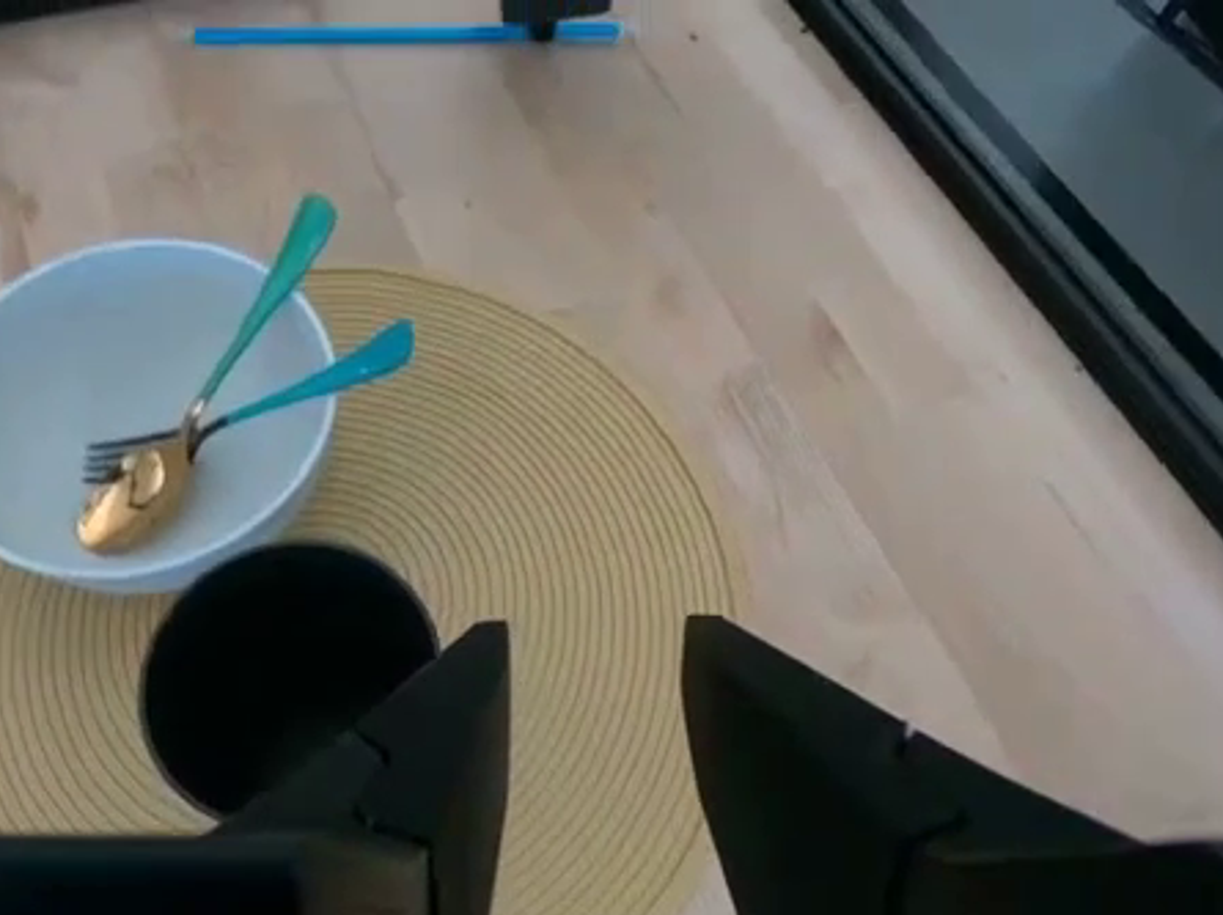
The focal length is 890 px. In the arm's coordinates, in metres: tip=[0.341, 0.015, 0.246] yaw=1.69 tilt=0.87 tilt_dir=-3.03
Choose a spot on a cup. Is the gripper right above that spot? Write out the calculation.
Cup: pixel (298, 633)
Where the gripper would land: (529, 872)
Error right in the picture ≈ -0.072 m
Error up in the picture ≈ 0.055 m
Picture right, in the arm's axes = (cos(yaw), sin(yaw)) = (cos(1.69), sin(1.69)) = (-0.119, 0.993)
Picture up, in the arm's axes = (-sin(yaw), cos(yaw)) = (-0.993, -0.119)
Move = error right × picture right + error up × picture up = -0.072 × (-0.119, 0.993) + 0.055 × (-0.993, -0.119) = (-0.046, -0.078) m
Target = tip + move = (0.341, 0.015) + (-0.046, -0.078) = (0.295, -0.063) m
Distance to move = √((-0.046)² + (-0.078)²) = 0.091 m
Lined up (within 0.02 m)? 0.091 ≥ 0.02, so no
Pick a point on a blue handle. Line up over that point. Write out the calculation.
Blue handle: pixel (377, 358)
Where the gripper would land: (529, 872)
Error right in the picture ≈ -0.056 m
Error up in the picture ≈ 0.161 m
Picture right, in the arm's axes = (cos(yaw), sin(yaw)) = (cos(1.69), sin(1.69)) = (-0.119, 0.993)
Picture up, in the arm's axes = (-sin(yaw), cos(yaw)) = (-0.993, -0.119)
Move = error right × picture right + error up × picture up = -0.056 × (-0.119, 0.993) + 0.161 × (-0.993, -0.119) = (-0.153, -0.075) m
Target = tip + move = (0.341, 0.015) + (-0.153, -0.075) = (0.188, -0.060) m
Distance to move = √((-0.153)² + (-0.075)²) = 0.170 m
Lined up to begin with (within 0.02 m)? 0.170 ≥ 0.02, so no
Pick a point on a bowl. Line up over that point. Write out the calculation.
Bowl: pixel (78, 358)
Where the gripper would land: (529, 872)
Error right in the picture ≈ -0.189 m
Error up in the picture ≈ 0.193 m
Picture right, in the arm's axes = (cos(yaw), sin(yaw)) = (cos(1.69), sin(1.69)) = (-0.119, 0.993)
Picture up, in the arm's axes = (-sin(yaw), cos(yaw)) = (-0.993, -0.119)
Move = error right × picture right + error up × picture up = -0.189 × (-0.119, 0.993) + 0.193 × (-0.993, -0.119) = (-0.169, -0.211) m
Target = tip + move = (0.341, 0.015) + (-0.169, -0.211) = (0.172, -0.196) m
Distance to move = √((-0.169)² + (-0.211)²) = 0.270 m
Lined up to begin with (within 0.02 m)? 0.270 ≥ 0.02, so no
